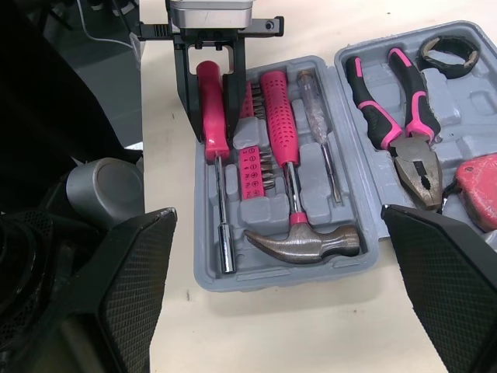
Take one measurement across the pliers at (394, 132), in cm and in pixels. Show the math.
Real size ≈ 4.8 cm
Edge pixels: (371, 141), (435, 117)
Apparent size = √((435 − 371)² + (141 − 117)²) = 68 px
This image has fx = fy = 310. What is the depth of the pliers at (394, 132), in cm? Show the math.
Depth = focal length × real size / apparent size = 310 × 4.8 / 68 = 21.9 cm
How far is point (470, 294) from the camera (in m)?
0.061
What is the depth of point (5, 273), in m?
0.222
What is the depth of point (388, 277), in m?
0.185
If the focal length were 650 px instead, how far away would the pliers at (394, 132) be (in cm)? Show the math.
Depth = focal length × real size / apparent size = 650 × 4.8 / 68 = 45.9 cm
